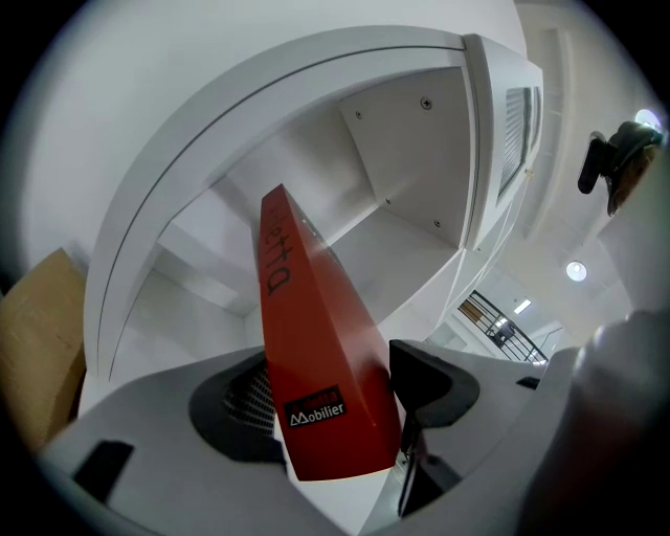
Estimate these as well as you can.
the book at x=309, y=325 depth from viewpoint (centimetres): 6.6
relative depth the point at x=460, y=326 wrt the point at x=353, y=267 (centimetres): 293.4
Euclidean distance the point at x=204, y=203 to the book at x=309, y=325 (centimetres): 29.8
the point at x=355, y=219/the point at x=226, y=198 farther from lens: point at x=355, y=219
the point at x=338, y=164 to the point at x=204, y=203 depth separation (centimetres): 7.7
